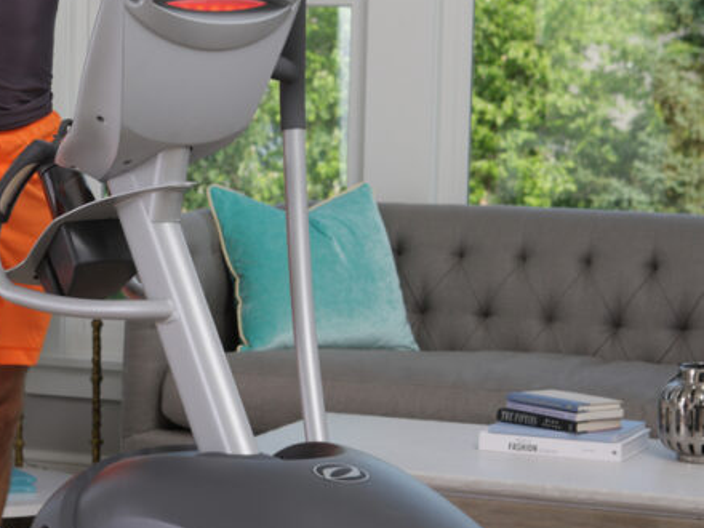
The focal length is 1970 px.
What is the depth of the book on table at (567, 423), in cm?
365.2
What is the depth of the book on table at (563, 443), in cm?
359.6
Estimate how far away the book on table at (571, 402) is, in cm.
366.6
